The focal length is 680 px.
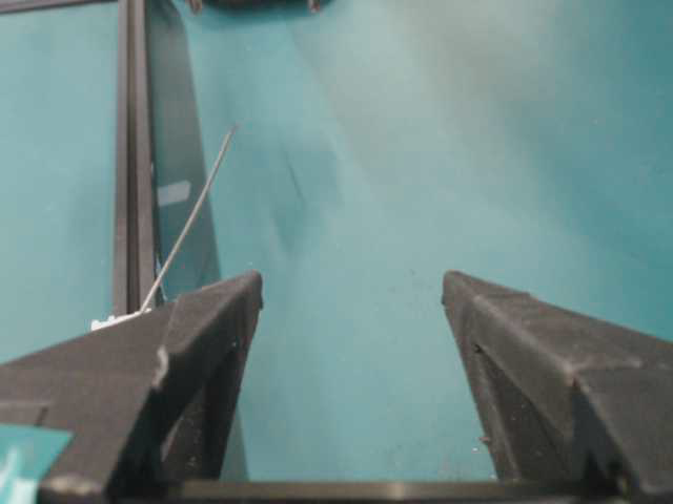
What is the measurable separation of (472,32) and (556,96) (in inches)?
4.39

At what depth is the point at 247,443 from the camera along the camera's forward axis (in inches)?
11.50

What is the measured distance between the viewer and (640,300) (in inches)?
13.36

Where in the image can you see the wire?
(194, 214)

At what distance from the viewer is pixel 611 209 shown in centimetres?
39.0

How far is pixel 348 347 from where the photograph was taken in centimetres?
32.8

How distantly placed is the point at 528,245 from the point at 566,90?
169mm

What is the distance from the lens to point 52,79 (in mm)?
525

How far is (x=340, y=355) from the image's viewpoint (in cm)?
32.4

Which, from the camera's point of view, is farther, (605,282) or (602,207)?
(602,207)

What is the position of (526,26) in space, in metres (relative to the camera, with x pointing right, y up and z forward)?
(0.158, 0.192, 0.556)

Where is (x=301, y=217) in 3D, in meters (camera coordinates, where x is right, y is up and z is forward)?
(-0.018, 0.026, 0.397)

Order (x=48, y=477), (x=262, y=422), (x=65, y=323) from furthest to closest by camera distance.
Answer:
(x=65, y=323) → (x=262, y=422) → (x=48, y=477)

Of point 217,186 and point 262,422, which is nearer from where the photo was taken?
point 262,422

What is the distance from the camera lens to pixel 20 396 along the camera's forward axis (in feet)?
0.25

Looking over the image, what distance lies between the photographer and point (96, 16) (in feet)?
1.97

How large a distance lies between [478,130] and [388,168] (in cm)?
7.3

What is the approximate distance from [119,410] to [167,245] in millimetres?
319
